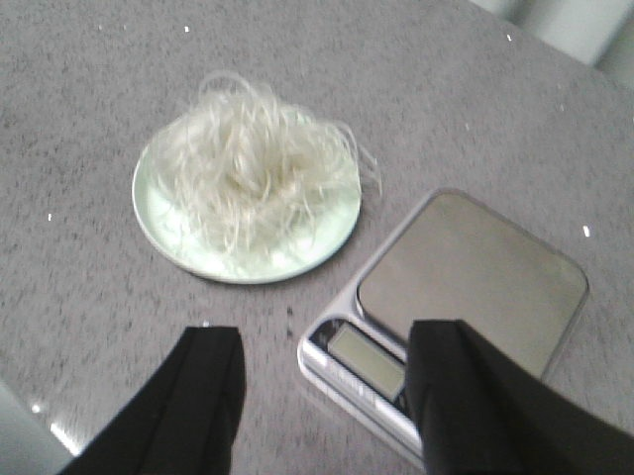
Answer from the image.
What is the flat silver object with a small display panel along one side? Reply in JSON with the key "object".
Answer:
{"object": "digital scale"}
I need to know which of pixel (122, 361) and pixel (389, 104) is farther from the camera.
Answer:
Pixel (389, 104).
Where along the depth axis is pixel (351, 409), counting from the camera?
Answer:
32 cm.
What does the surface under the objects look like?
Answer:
Grey with small pale marks
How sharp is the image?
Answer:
Slightly blurry and soft
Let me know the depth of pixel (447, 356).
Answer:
10 cm.
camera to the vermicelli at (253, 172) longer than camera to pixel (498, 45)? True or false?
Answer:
False.
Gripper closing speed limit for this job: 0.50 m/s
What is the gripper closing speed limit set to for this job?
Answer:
The gripper closing speed limit is set to 0.50 m/s.
